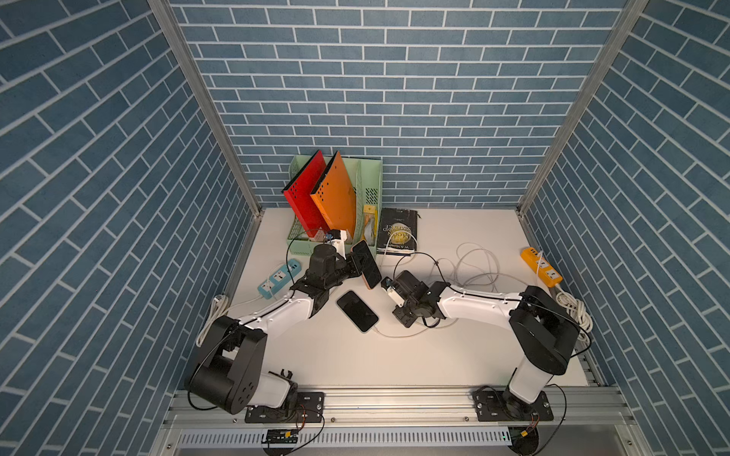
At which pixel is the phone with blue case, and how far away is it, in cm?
(363, 317), 91.1 cm
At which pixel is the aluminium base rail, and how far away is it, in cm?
(393, 423), 73.9 cm
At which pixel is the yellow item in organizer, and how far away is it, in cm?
(370, 213), 118.8 cm
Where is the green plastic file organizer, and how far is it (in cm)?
(298, 238), 111.4 cm
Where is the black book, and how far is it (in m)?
(397, 236), 1.102 m
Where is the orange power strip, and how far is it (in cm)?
(532, 257), 104.4 cm
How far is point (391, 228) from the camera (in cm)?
113.0
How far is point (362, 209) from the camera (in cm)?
119.4
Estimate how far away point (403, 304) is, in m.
0.810
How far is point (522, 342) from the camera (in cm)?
48.3
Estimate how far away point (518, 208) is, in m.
1.274
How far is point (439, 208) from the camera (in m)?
1.277
